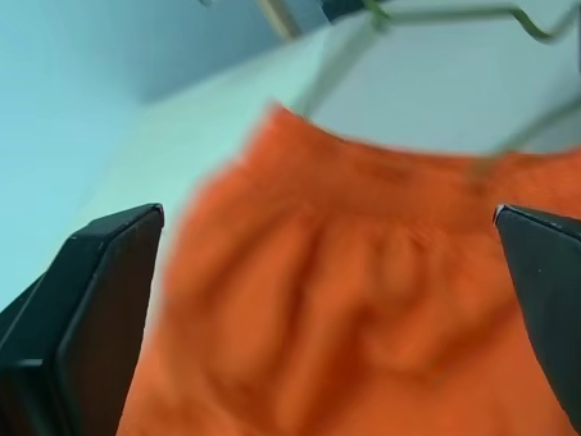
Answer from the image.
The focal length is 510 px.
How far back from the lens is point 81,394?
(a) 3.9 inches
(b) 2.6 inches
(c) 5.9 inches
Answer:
(b)
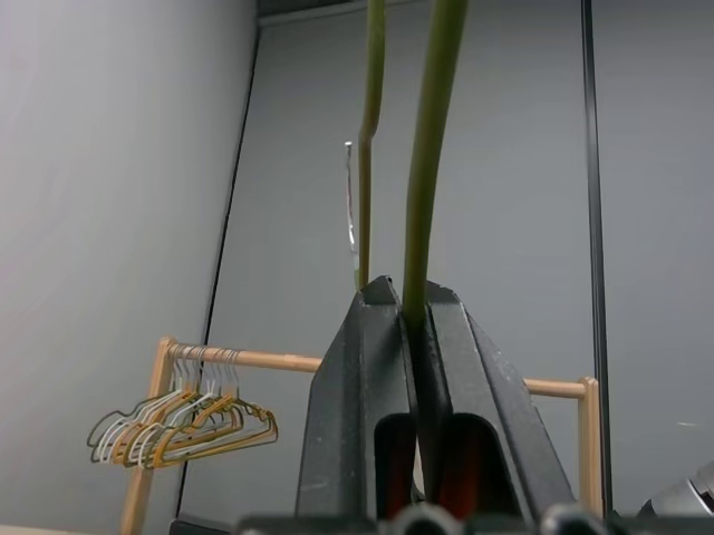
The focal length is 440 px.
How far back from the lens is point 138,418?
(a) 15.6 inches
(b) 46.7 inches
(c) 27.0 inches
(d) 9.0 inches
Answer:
(c)
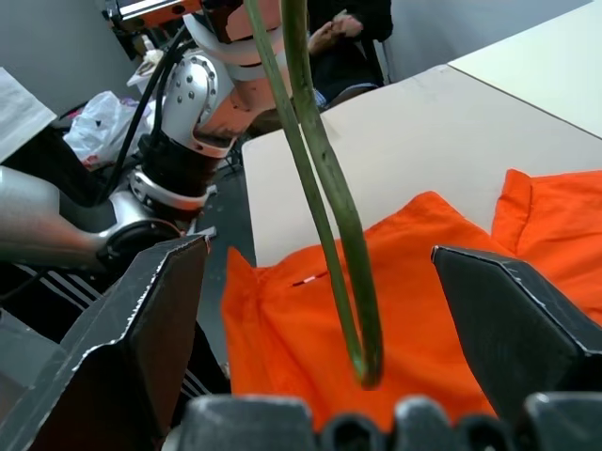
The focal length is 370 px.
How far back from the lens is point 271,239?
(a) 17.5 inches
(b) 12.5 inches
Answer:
(a)
